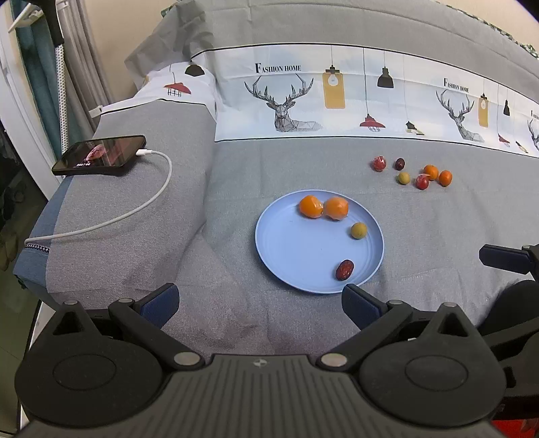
Is it a mistake to try to cover the blue plate located at (302, 250) with a cloth cut exactly to the outline of the orange located at (311, 207)?
yes

Suppose the right arm holds the blue plate located at (302, 250) and the left arm holds the orange located at (311, 207), each across its width. Which arm has its fingers closer together, left arm or right arm?
left arm

Rotating the image by a full turn, which half holds the yellow-green round fruit located at (358, 230), left or right?
right

